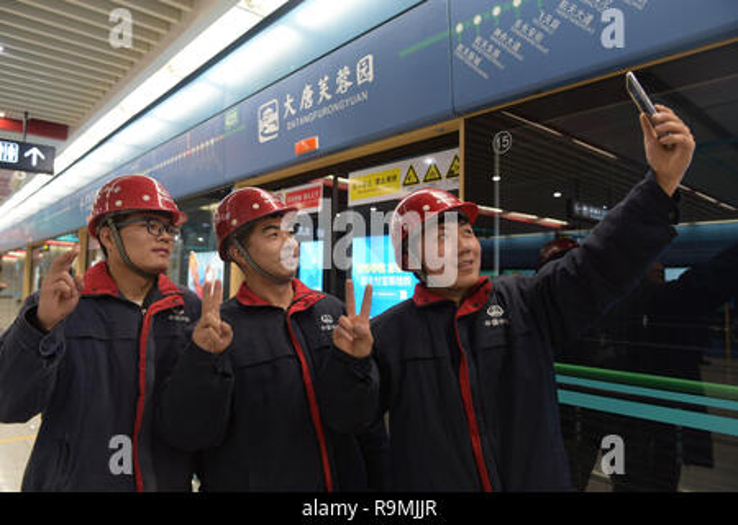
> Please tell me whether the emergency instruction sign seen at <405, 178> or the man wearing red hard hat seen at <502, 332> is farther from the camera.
the emergency instruction sign
